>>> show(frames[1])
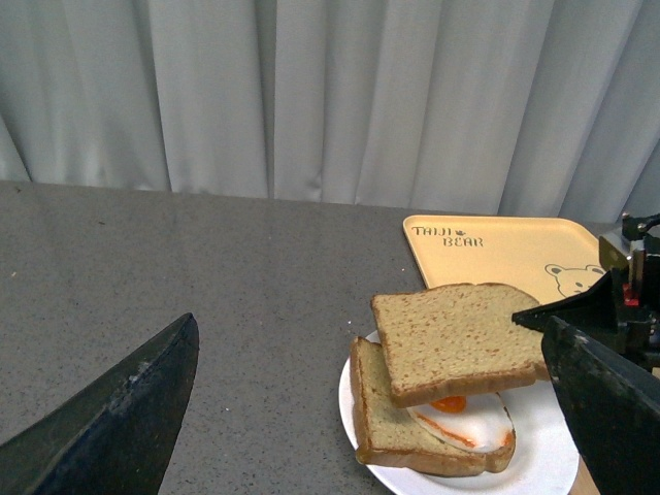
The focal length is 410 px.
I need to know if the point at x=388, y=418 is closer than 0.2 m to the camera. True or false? false
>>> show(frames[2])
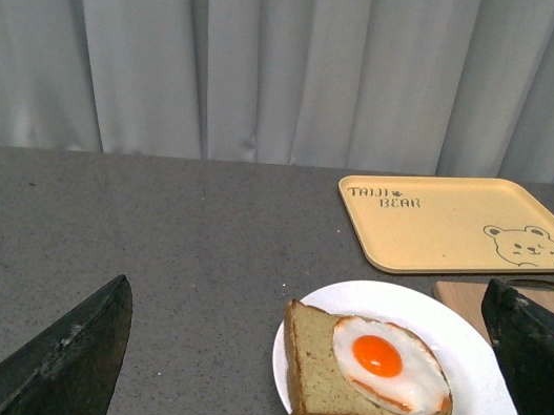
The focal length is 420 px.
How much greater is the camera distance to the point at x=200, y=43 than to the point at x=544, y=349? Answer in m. around 0.559 m
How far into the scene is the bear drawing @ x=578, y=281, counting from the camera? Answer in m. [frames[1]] around 0.581 m
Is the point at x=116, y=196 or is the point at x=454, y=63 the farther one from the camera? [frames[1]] the point at x=116, y=196
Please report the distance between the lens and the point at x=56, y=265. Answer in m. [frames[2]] around 0.481 m
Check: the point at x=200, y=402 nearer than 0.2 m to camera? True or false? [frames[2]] false
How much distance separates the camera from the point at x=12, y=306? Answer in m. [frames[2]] around 0.423 m
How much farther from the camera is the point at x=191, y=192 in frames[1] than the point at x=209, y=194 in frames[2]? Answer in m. 0.100 m
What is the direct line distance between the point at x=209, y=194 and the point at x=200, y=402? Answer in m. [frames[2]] around 0.349 m
